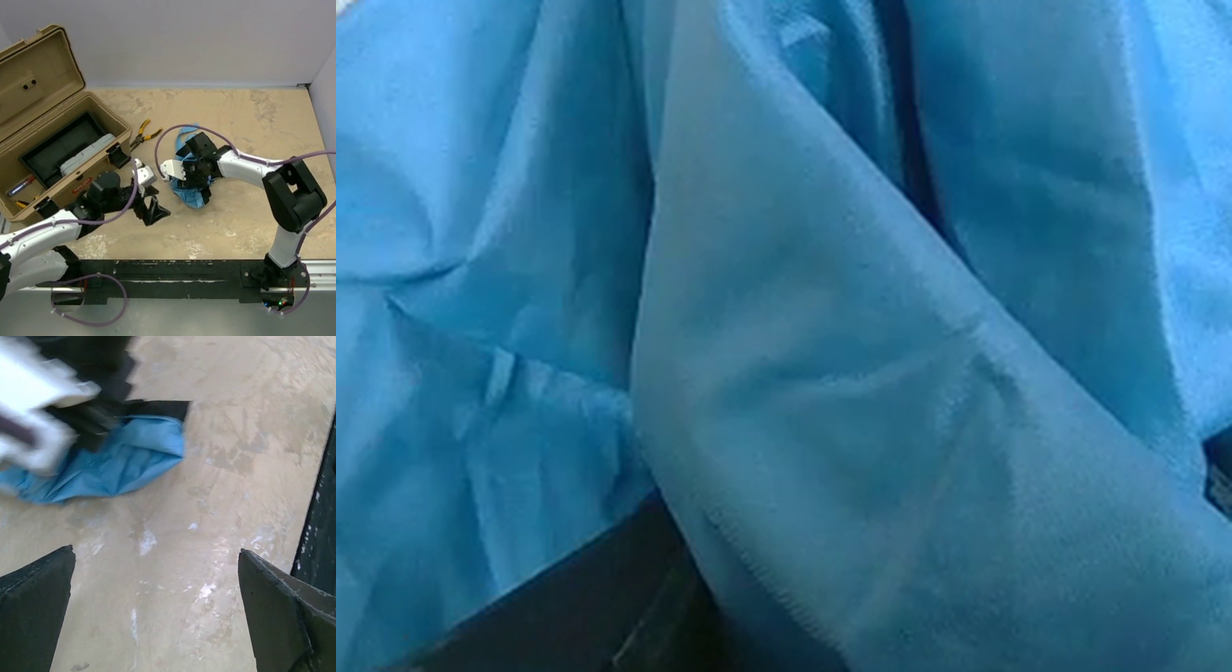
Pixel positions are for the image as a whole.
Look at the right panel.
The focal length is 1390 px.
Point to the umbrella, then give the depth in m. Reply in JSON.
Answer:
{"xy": [997, 227], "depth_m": 0.095}

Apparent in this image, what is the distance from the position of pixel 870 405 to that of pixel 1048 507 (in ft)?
0.041

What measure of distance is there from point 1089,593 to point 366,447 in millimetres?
74

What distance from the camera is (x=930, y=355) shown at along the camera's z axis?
0.265ft

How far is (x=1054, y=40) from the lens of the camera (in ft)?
0.297

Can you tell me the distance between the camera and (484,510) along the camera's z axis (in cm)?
13.0

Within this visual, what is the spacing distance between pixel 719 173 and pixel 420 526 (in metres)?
0.057

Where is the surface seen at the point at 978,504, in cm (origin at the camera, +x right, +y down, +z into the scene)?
(1.1, 1.0, 8.0)

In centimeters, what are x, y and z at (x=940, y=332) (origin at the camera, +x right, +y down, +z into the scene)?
(0.9, 0.0, 8.0)

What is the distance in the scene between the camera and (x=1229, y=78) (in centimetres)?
9.0

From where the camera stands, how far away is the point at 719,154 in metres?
0.089

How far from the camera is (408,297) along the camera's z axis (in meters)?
0.125

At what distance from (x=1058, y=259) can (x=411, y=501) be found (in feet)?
0.221

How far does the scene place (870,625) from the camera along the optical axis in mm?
84

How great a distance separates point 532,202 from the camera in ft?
0.390
